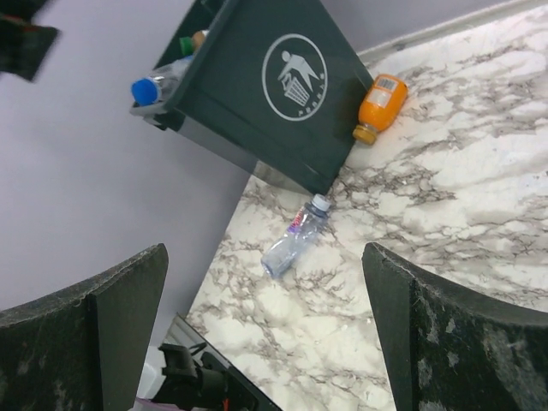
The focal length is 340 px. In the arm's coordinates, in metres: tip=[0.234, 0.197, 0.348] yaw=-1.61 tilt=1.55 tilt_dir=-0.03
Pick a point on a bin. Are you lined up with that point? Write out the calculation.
Bin: at (276, 80)
Going straight down, the gripper lands at: (504, 374)
Gap right in the picture: about -0.098 m
Gap up in the picture: about 0.396 m
Picture right, in the arm's axes = (cos(yaw), sin(yaw)) = (cos(-1.61), sin(-1.61)) = (-0.039, -0.999)
Picture up, in the arm's axes = (-sin(yaw), cos(yaw)) = (0.999, -0.039)
Move = gap right * picture right + gap up * picture up = -0.098 * (-0.039, -0.999) + 0.396 * (0.999, -0.039) = (0.399, 0.082) m
New position = tip + move = (0.234, 0.197) + (0.399, 0.082) = (0.633, 0.279) m
Length of the move = sqrt(0.399^2 + 0.082^2) = 0.407 m
Lined up (within 0.02 m)? 0.407 >= 0.02, so no
